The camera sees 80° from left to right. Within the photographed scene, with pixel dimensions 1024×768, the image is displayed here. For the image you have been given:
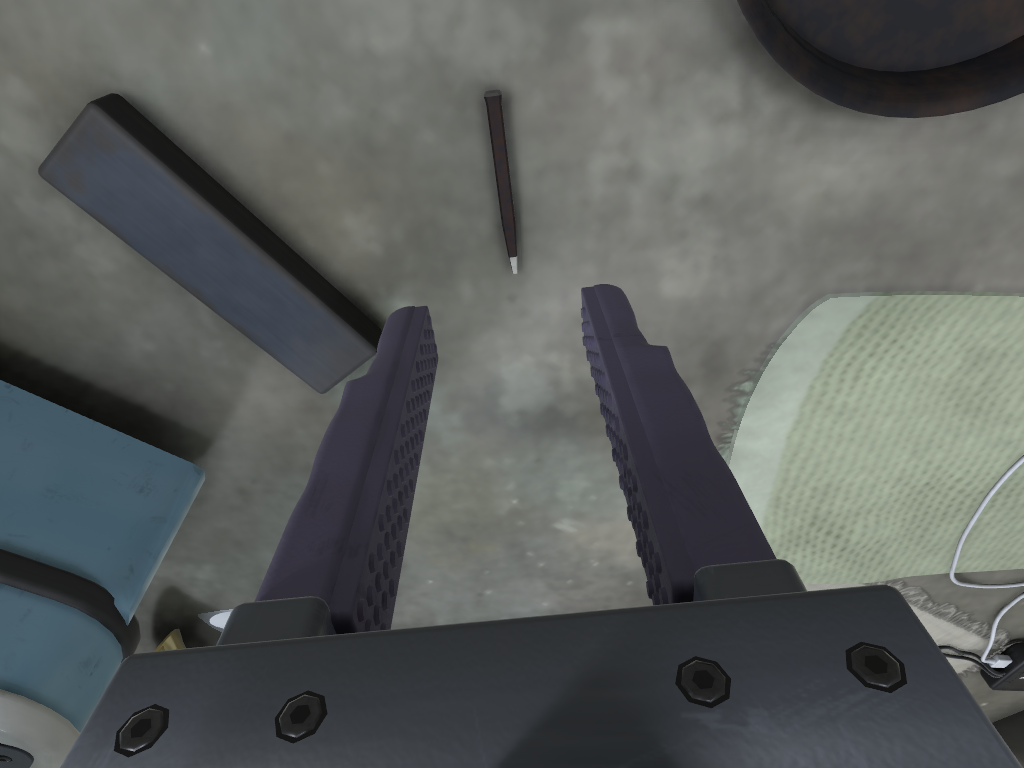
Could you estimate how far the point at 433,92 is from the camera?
0.32 metres

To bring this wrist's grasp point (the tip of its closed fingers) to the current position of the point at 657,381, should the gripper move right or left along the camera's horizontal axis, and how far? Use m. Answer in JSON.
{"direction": "right", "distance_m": 0.029}

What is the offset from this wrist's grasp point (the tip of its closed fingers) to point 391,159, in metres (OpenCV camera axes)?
(-0.066, -0.109, 0.172)

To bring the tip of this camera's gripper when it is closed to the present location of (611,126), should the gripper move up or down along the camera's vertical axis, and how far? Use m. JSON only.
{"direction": "up", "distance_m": 0.124}

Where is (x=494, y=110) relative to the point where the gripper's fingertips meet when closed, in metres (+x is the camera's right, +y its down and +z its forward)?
(-0.008, -0.127, 0.150)

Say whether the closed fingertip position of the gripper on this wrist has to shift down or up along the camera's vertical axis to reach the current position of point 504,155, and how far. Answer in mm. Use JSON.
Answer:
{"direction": "up", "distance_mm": 108}

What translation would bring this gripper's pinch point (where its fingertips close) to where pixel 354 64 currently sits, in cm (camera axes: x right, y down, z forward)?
(-8.0, -14.7, 14.3)

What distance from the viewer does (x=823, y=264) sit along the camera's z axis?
1.263ft

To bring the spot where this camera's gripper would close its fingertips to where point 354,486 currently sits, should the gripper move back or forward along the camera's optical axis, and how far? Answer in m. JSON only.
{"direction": "back", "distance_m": 0.068}

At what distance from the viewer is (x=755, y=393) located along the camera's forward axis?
1.416 ft

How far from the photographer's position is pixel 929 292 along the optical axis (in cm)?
39.4

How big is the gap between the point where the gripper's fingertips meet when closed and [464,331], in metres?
0.24

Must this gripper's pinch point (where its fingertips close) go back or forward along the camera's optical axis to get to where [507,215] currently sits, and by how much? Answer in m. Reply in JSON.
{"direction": "forward", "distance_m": 0.185}

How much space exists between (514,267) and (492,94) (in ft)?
0.33

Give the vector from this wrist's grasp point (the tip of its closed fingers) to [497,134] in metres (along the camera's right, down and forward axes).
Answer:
(-0.007, -0.117, 0.157)

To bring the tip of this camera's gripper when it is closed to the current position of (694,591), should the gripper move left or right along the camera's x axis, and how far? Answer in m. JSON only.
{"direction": "right", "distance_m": 0.024}

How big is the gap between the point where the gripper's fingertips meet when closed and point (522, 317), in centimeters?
23.6

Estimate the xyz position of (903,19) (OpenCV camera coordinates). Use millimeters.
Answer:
(196, -182, 303)
